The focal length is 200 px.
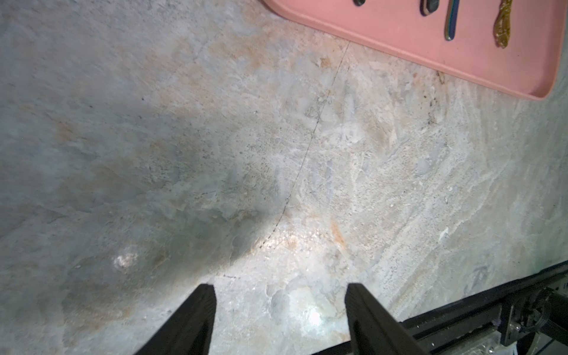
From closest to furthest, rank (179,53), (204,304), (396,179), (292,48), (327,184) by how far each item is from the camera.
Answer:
(204,304)
(179,53)
(292,48)
(327,184)
(396,179)

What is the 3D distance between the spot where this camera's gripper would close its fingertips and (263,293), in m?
0.06

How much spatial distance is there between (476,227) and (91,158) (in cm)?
36.1

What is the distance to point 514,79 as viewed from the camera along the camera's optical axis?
22.7 centimetres

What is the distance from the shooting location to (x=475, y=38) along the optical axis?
193 millimetres

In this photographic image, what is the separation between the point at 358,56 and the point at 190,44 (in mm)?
116

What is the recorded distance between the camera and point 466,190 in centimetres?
22.0

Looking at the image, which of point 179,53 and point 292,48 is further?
point 292,48

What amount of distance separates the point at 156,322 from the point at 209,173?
8.9 cm

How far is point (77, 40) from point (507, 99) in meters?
0.38

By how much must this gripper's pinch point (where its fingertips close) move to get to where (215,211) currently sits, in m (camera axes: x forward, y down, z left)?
(0.028, -0.032, 0.041)

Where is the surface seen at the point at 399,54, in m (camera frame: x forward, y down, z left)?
(0.161, -0.095, -0.097)

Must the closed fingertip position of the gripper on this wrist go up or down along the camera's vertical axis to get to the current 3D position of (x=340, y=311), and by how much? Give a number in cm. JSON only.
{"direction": "down", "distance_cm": 5.6}

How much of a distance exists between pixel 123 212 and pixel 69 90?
2.33 inches

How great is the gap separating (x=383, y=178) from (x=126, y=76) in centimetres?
18.8

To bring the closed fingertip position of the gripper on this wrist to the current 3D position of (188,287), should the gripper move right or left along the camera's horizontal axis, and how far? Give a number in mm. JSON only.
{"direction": "left", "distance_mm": 57}

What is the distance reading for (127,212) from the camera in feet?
0.35

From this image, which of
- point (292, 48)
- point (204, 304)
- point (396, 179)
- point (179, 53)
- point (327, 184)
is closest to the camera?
point (204, 304)

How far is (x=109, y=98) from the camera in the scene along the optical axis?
0.323 ft

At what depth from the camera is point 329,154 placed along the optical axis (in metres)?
0.15

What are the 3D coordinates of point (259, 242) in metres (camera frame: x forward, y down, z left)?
(0.136, 0.040, 0.015)

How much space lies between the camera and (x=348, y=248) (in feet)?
0.55

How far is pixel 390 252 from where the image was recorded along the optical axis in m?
0.19

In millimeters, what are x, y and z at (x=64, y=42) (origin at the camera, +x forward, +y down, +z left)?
(90, -59, 98)

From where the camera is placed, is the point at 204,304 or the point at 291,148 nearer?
the point at 204,304

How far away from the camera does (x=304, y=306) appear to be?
15.7 centimetres

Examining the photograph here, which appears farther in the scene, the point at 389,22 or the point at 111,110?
the point at 389,22
